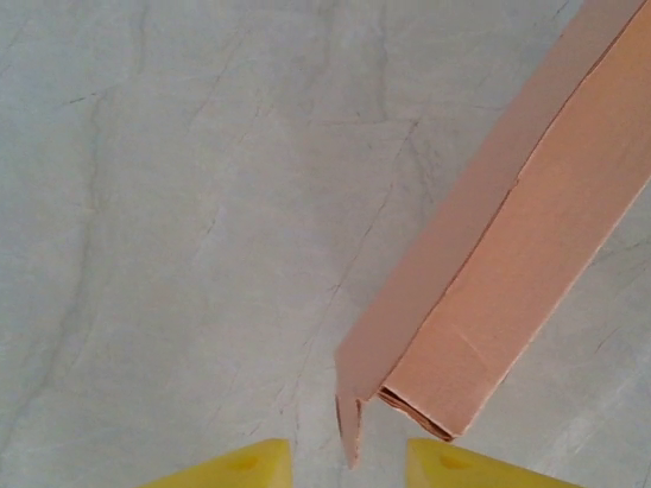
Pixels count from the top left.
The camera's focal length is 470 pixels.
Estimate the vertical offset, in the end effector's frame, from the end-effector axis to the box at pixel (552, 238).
up: 25 millimetres
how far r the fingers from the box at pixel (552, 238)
about 91 millimetres
